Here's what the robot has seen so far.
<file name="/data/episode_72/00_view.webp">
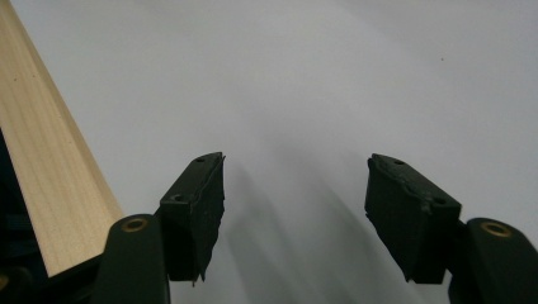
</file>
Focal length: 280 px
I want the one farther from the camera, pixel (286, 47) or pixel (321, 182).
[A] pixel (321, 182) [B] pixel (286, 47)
B

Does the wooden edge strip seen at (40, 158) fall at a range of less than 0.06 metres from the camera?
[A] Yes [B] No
B

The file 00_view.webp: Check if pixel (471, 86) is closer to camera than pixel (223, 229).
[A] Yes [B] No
B

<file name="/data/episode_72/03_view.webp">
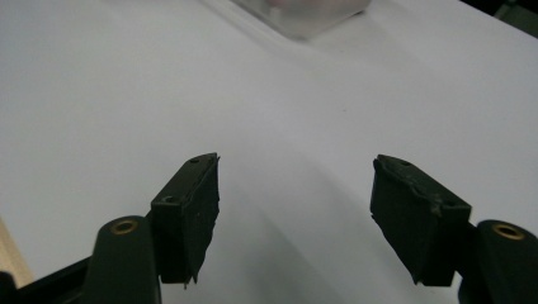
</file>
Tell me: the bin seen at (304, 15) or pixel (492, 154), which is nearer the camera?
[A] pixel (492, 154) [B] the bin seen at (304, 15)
A

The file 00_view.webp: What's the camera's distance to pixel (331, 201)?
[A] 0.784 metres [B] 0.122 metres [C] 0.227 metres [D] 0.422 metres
B

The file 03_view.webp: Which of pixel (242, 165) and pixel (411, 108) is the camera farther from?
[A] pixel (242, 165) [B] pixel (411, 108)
B

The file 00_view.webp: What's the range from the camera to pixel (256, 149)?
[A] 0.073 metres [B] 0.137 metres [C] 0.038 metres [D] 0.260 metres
B

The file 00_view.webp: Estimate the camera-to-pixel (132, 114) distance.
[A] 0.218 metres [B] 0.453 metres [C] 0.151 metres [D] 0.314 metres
C

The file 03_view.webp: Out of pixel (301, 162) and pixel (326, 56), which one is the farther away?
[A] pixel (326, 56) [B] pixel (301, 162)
A

